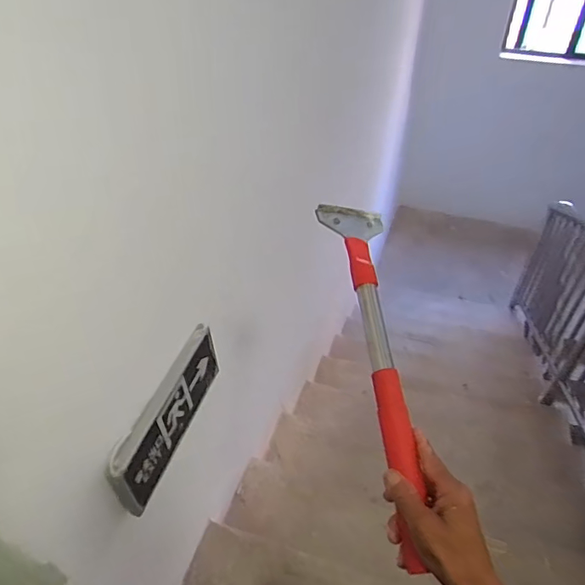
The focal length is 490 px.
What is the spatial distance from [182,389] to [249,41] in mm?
1318

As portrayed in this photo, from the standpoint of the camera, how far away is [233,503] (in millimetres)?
1375

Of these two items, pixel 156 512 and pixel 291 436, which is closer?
pixel 156 512

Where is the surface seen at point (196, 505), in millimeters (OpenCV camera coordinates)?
(-249, 553, 1256)

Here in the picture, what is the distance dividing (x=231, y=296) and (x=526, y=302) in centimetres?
183.8

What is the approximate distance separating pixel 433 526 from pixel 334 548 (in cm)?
92.6

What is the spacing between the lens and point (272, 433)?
1643mm

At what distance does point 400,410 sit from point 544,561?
3.666ft

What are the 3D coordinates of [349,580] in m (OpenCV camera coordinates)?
(0.132, 0.669, 1.120)

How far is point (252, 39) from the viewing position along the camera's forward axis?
5.554ft

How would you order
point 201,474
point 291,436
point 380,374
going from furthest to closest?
point 291,436 > point 201,474 > point 380,374

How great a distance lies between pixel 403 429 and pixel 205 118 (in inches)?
52.48

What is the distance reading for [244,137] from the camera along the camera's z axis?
167.9cm

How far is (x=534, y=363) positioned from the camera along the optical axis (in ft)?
7.55

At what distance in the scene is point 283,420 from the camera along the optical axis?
1727 mm

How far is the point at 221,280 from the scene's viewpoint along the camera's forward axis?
5.164 feet

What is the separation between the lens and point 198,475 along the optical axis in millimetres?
1294

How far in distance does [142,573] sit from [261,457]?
0.51 metres

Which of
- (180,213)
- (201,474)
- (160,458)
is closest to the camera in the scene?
(160,458)

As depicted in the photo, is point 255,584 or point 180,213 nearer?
point 255,584

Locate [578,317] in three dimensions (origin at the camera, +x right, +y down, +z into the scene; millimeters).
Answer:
(1349, 118, 2286)

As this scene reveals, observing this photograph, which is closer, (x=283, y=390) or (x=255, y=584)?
(x=255, y=584)

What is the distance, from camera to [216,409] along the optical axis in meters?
1.43
